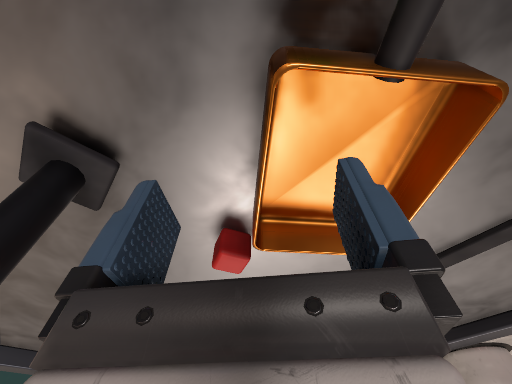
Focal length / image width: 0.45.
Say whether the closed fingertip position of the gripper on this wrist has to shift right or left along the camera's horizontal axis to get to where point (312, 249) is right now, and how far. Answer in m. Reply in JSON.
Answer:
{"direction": "right", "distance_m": 0.050}

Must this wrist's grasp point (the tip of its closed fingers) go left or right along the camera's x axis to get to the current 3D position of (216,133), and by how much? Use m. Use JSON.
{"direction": "left", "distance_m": 0.024}

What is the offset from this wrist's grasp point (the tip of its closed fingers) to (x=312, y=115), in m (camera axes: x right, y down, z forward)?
(0.039, -0.050, 0.019)

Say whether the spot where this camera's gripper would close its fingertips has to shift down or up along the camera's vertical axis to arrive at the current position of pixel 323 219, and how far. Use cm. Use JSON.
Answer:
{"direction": "down", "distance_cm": 2.2}

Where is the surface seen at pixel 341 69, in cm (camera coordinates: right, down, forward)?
(3.6, -5.2, 10.2)

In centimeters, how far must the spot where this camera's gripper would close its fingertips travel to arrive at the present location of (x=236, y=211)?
8.5

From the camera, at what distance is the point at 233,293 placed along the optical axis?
0.063 meters

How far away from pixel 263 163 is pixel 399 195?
113 millimetres

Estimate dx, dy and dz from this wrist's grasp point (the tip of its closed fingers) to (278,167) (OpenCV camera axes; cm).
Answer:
(2.0, -2.1, 4.6)

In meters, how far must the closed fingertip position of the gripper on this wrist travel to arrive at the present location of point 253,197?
0.072

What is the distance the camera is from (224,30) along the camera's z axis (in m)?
0.126

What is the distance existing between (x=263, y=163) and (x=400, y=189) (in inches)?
4.44

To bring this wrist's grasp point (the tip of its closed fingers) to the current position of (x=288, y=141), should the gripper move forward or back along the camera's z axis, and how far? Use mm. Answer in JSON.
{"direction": "forward", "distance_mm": 31}

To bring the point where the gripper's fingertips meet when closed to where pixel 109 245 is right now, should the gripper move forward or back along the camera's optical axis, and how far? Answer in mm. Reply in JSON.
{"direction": "back", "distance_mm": 40}

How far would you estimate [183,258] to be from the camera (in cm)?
26.2

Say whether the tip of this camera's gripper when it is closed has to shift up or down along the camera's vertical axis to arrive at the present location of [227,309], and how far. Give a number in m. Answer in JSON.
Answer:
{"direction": "down", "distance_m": 0.027}

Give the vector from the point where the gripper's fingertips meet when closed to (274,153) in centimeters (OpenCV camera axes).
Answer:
(1.6, -3.0, 3.8)

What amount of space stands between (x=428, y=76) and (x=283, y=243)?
14.2 centimetres

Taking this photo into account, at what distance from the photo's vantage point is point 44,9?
0.120 meters

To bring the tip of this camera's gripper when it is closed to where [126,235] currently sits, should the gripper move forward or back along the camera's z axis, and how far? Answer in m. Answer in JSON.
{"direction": "back", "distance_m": 0.036}
